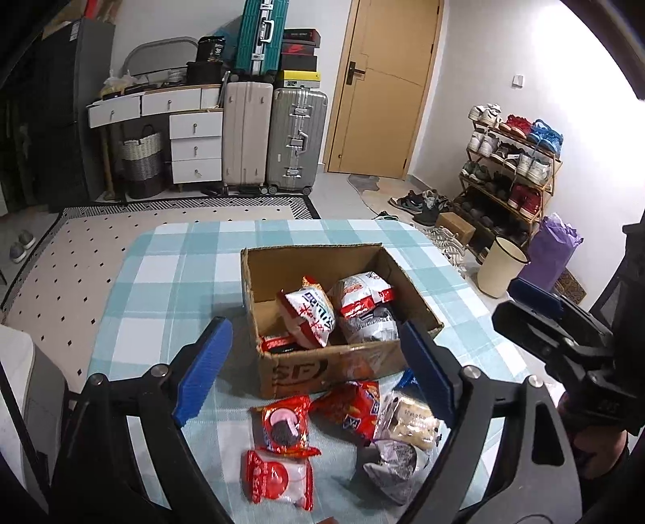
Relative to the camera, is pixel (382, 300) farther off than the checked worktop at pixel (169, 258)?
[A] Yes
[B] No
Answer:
B
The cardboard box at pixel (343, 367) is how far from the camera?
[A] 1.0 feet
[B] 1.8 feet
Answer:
A
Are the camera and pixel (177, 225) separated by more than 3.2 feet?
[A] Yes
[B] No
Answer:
B
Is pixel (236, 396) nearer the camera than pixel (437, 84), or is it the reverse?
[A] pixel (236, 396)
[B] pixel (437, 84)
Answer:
A
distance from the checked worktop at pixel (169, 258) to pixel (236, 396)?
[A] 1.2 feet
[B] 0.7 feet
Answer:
A
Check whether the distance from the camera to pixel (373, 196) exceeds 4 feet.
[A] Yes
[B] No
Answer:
A
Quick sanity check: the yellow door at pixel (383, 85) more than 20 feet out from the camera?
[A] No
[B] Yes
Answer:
A
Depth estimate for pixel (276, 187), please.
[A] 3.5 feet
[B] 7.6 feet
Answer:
B
